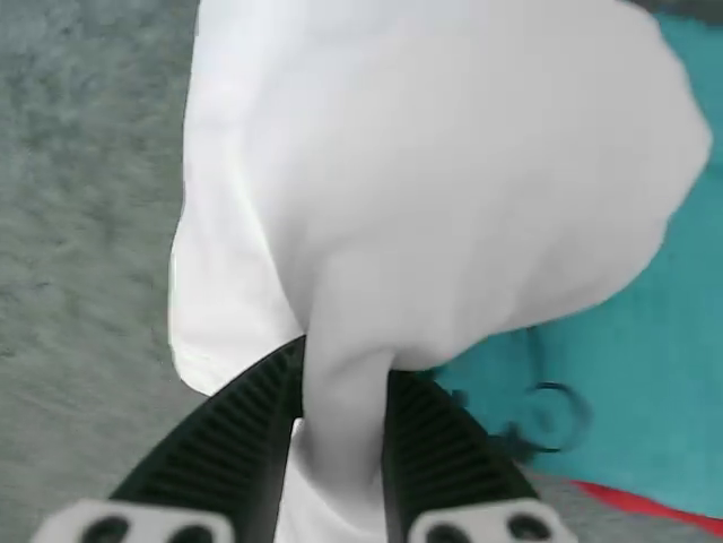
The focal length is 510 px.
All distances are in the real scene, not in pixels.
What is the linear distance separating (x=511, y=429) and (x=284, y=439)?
121mm

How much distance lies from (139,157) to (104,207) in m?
0.027

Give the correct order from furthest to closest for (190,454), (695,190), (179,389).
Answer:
(179,389)
(695,190)
(190,454)

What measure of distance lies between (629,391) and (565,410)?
0.024m

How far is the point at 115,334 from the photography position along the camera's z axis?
8.97 inches

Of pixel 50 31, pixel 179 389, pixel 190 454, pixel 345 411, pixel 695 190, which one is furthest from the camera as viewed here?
pixel 179 389

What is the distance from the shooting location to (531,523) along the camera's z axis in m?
0.075

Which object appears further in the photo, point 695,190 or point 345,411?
point 695,190

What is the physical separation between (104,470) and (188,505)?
0.666 feet

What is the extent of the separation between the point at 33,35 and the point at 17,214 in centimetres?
7.2

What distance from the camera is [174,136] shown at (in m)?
0.206

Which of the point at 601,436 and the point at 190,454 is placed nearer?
the point at 190,454

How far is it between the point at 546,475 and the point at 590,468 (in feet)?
0.174

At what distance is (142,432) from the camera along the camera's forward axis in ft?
0.787

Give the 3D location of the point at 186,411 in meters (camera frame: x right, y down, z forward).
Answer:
(-0.086, 0.065, 0.237)

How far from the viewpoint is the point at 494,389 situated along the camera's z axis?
0.633ft

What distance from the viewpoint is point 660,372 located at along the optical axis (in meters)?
0.184

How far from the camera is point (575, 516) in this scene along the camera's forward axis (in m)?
0.249

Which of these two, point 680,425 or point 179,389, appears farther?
point 179,389

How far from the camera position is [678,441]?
7.41 inches

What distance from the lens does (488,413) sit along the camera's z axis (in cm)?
19.5

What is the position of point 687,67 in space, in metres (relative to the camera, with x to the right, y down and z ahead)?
(0.103, -0.067, 0.166)

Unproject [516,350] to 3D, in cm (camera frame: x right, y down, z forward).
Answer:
(5.3, 2.9, 18.9)
